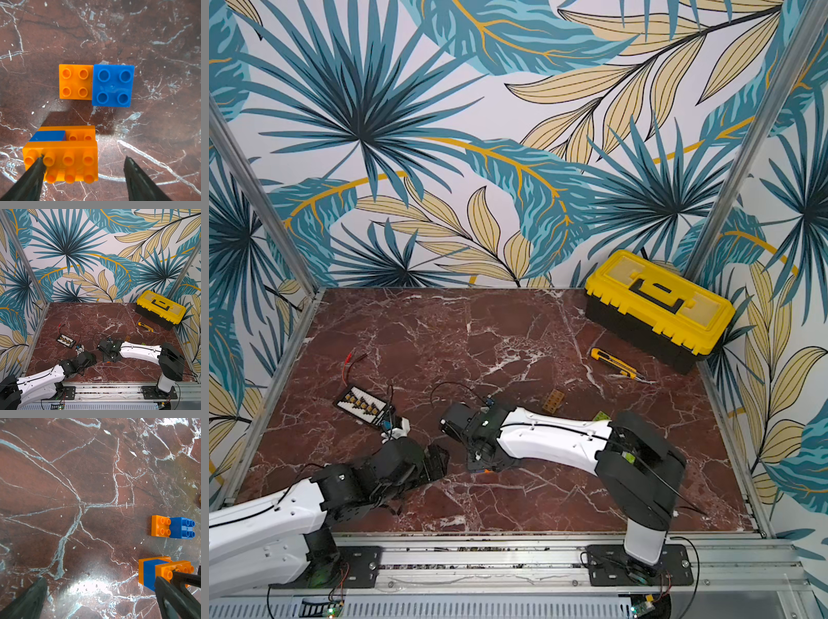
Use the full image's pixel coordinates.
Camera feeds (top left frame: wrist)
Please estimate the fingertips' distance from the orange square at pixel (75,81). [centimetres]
Looks like 6.8 cm.
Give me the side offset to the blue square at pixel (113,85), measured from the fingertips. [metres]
Roughly 0.022 m to the right for the blue square at pixel (113,85).
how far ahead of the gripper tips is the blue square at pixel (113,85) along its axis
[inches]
The blue square at pixel (113,85): 0.9 in.
